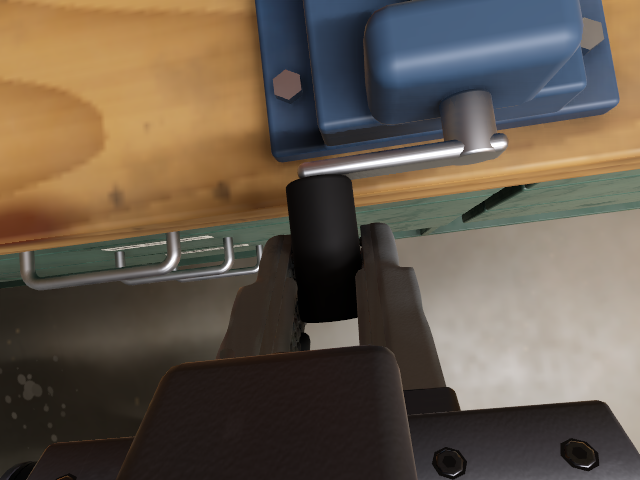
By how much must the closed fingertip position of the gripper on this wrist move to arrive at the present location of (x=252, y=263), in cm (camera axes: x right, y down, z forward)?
(-17.8, 5.3, 95.1)

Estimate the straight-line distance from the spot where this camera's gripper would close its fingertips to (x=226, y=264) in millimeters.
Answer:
299

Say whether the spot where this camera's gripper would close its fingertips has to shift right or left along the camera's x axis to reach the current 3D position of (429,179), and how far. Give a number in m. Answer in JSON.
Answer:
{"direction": "right", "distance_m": 0.046}

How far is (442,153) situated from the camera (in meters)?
0.131

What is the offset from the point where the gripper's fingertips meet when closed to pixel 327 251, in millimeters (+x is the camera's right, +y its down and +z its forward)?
(-2, -4, -28)

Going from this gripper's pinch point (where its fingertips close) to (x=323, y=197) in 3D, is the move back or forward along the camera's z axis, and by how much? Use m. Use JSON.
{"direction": "back", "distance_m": 0.027}

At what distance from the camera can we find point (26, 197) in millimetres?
224

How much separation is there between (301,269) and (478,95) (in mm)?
75

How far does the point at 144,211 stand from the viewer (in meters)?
0.215

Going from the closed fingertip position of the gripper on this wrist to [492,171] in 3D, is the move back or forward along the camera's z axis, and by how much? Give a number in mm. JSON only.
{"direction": "forward", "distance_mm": 38}

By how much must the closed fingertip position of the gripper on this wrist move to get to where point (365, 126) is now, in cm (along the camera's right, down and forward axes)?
(1.3, -5.2, 1.1)

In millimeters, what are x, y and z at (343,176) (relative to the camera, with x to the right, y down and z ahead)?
(7, -20, 136)

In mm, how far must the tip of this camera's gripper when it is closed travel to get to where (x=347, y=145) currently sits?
61

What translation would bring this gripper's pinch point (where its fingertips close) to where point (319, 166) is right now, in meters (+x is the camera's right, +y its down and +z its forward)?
(-0.005, -0.031, -0.022)

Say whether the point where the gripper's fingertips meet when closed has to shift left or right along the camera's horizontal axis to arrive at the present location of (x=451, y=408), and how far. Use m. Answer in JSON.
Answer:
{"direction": "right", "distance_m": 0.019}

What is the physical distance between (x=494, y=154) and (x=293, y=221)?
66 mm

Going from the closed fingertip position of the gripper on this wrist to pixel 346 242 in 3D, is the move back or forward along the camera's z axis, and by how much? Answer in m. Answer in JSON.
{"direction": "back", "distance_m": 0.026}

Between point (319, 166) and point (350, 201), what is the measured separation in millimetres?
15

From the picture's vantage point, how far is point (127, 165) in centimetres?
21.8

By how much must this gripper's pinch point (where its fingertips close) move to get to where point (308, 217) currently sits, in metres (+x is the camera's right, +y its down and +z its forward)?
(-0.008, -0.015, -0.026)
